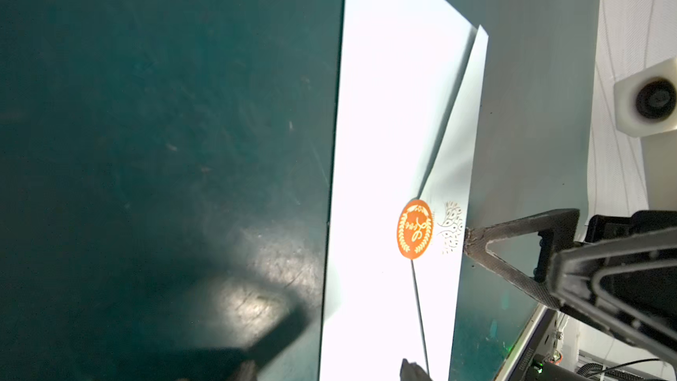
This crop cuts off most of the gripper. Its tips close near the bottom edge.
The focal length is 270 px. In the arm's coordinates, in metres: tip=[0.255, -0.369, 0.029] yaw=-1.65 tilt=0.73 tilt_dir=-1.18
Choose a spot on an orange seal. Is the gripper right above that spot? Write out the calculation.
Orange seal: at (415, 229)
Going straight down, the gripper lands at: (302, 351)
Gap right in the image ≈ 0.074 m
Gap up in the image ≈ 0.040 m
Image right, in the arm's axes = (cos(yaw), sin(yaw)) = (cos(-1.65), sin(-1.65)) = (-0.079, -0.997)
Image up, in the arm's axes = (-sin(yaw), cos(yaw)) = (0.997, -0.079)
Move = gap right × image right + gap up × image up = 0.074 × (-0.079, -0.997) + 0.040 × (0.997, -0.079) = (0.034, -0.077) m
Target = tip + move = (0.255, -0.369) + (0.034, -0.077) = (0.289, -0.446) m
Length of the move = √(0.034² + (-0.077)²) = 0.084 m
Lined up (within 0.02 m)? 0.084 ≥ 0.02, so no
